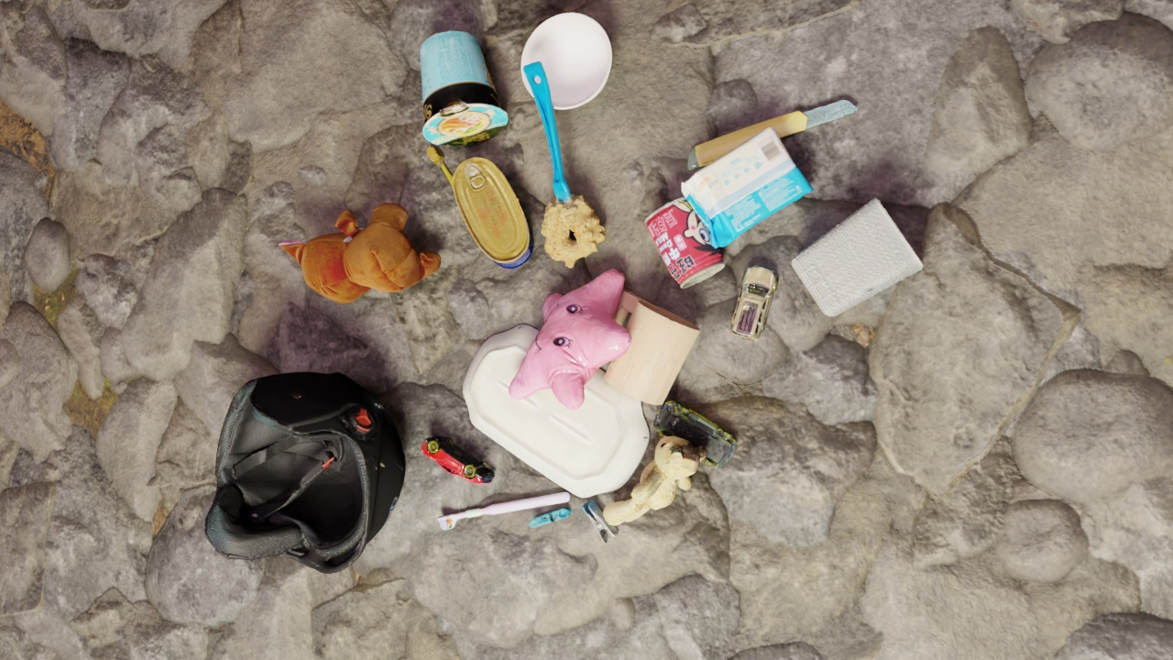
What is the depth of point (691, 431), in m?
1.01
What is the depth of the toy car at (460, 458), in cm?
111.8
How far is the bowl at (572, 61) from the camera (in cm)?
105.9
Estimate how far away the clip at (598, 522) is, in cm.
106.9
